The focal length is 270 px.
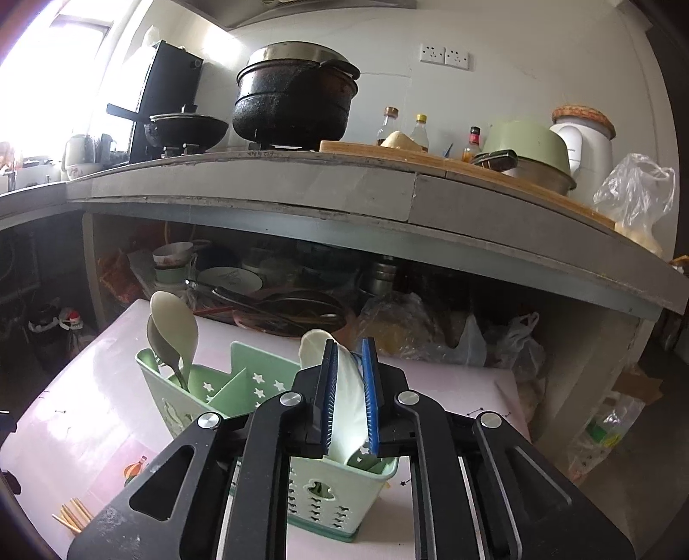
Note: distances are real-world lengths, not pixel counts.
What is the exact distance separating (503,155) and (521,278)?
0.535 ft

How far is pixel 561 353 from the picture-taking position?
0.390 metres

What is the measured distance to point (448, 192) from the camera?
0.260 m

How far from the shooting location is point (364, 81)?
2.336 feet

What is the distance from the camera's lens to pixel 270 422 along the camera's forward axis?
0.219ft

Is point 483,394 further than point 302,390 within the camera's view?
Yes

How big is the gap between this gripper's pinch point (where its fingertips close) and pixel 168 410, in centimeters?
15.0

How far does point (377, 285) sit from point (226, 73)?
1132 mm

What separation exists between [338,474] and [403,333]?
380 millimetres

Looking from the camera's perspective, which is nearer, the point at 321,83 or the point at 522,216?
the point at 522,216

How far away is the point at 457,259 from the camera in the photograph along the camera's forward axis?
1.042ft

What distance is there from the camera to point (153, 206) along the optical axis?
41.1cm

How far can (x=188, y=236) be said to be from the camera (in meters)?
0.979

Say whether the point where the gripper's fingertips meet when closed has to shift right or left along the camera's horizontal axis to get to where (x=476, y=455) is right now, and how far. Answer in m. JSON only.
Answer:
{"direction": "right", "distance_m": 0.036}

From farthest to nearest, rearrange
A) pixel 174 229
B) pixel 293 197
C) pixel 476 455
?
pixel 174 229
pixel 293 197
pixel 476 455

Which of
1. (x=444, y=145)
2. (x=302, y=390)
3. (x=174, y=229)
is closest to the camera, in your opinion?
(x=302, y=390)

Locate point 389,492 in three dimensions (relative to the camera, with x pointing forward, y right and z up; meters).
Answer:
(0.199, 0.037, -0.206)

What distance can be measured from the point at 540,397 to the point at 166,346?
62.7cm

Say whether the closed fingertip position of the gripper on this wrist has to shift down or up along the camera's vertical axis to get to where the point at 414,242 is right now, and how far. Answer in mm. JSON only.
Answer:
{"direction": "up", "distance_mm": 87}

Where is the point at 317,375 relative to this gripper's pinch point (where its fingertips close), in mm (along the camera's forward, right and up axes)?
(-34, -14, 2)

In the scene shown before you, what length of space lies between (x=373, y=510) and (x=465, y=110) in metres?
0.972

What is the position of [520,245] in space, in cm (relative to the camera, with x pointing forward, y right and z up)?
(25.5, 19.2, 4.3)

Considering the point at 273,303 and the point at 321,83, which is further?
the point at 273,303

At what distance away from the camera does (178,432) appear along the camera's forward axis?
154 millimetres

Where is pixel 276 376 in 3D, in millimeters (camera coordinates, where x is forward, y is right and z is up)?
(181, -56, -69)

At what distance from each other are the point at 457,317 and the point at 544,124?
743 millimetres

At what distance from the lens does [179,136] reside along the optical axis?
1.800ft
